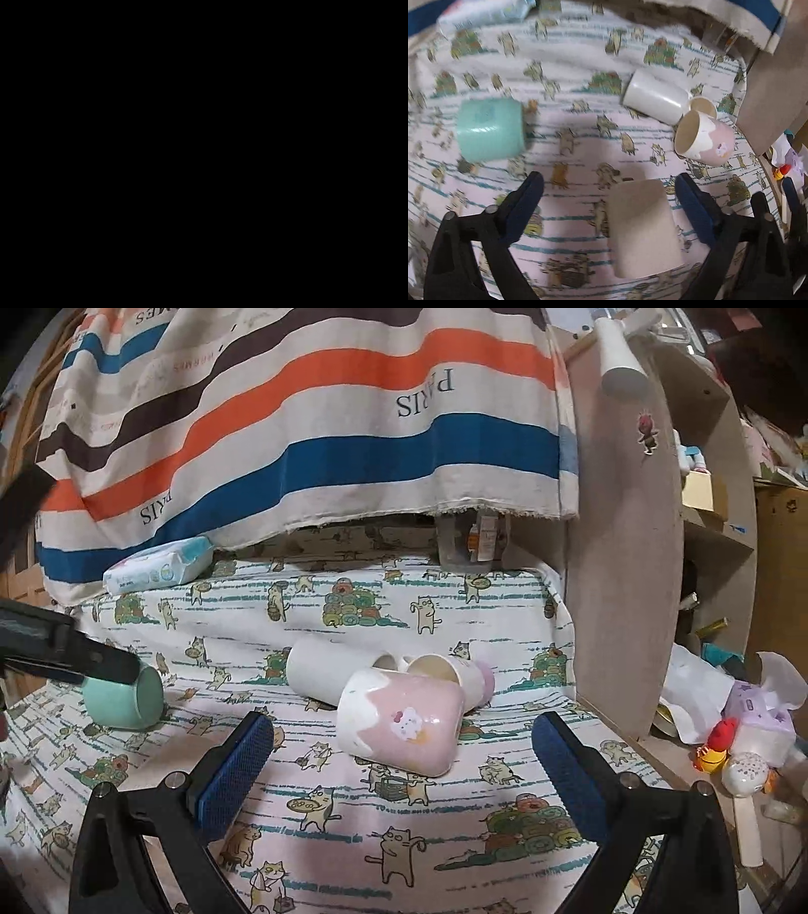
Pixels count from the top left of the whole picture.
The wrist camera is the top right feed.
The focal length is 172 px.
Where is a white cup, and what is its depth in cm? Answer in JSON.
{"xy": [654, 99], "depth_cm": 30.4}
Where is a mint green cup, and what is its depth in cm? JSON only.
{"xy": [490, 130], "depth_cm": 17.2}
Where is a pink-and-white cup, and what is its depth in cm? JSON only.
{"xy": [704, 139], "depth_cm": 23.6}
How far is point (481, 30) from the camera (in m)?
0.212
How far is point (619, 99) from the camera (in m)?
0.370
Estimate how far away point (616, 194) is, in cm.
17.0
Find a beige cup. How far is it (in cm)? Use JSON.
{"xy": [644, 228], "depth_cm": 14.2}
